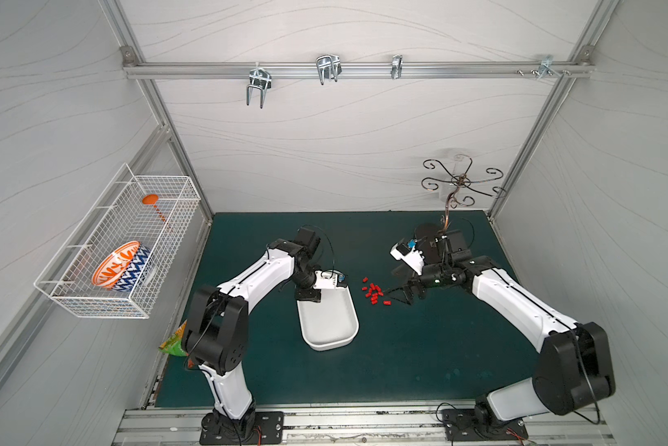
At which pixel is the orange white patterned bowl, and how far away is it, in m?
(121, 271), 0.584 m
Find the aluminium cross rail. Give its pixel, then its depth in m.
(132, 69), 0.779 m
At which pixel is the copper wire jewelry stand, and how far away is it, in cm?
(461, 184), 88.3 cm
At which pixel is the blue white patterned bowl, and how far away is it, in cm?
(135, 274), 59.7 cm
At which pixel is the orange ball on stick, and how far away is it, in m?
(150, 199), 0.813 m
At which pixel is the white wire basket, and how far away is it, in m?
(117, 263), 0.662 m
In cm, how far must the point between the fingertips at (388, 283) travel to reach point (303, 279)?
23.1
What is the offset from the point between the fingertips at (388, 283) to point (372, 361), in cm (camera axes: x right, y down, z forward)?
-3.8, 23.0, 4.2
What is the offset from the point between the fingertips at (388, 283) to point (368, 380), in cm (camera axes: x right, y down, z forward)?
-5.1, 27.1, 1.4
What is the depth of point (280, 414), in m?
0.765
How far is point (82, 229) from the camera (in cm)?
64.8
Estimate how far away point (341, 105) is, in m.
0.924
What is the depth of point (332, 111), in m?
0.936
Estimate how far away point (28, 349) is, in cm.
51.4
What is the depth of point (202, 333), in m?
0.497
